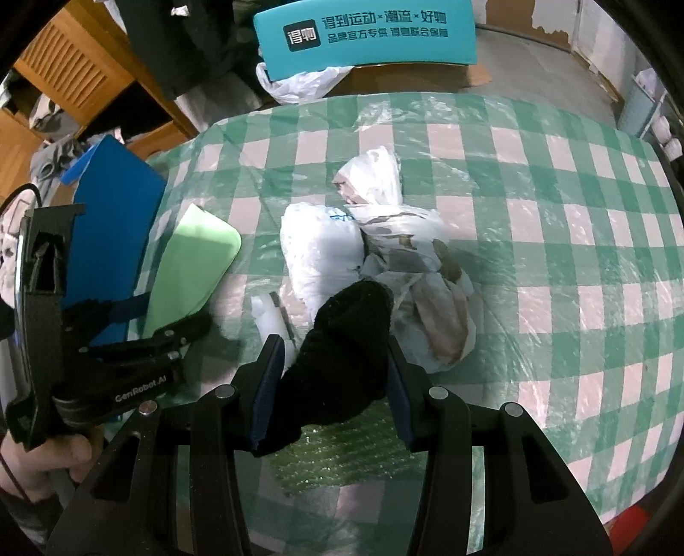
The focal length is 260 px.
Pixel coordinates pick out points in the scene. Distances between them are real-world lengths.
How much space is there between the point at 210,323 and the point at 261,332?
53 mm

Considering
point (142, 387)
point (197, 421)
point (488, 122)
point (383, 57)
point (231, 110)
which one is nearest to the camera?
point (197, 421)

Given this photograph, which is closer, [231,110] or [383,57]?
[383,57]

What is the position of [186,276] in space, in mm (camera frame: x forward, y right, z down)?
(205, -126, 0)

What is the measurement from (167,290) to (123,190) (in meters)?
0.138

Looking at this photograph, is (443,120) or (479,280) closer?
(479,280)

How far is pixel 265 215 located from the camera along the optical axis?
0.212 meters

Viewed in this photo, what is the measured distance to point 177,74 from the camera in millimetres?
353

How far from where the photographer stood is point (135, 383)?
0.327ft

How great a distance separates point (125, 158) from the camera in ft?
0.671

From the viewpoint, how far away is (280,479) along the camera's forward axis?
5.56 inches

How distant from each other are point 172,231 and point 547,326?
0.331 m

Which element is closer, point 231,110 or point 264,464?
point 264,464

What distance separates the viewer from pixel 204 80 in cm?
40.2

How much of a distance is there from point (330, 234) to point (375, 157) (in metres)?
0.056

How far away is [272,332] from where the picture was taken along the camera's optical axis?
0.562 ft

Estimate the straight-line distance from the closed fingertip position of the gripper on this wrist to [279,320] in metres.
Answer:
0.059

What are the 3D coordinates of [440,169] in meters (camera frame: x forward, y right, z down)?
(0.184, 0.087, -0.085)

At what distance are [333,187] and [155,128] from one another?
2.892 ft

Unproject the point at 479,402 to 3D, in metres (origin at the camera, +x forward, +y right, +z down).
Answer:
(0.140, 0.098, 0.083)

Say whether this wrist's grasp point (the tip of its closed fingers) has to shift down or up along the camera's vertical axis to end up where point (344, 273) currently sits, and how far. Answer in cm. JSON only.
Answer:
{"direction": "up", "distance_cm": 3.8}

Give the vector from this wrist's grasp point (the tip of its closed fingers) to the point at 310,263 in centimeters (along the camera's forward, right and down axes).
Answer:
(2.7, -1.3, -4.5)

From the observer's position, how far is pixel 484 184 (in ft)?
0.568

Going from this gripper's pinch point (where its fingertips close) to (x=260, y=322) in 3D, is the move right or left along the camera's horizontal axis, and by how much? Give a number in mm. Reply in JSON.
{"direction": "left", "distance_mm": 49}

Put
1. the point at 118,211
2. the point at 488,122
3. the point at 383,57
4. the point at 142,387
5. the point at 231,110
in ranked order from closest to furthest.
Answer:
the point at 142,387 < the point at 488,122 < the point at 118,211 < the point at 383,57 < the point at 231,110

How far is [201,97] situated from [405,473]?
83.3 centimetres

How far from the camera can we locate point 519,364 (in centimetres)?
13.9
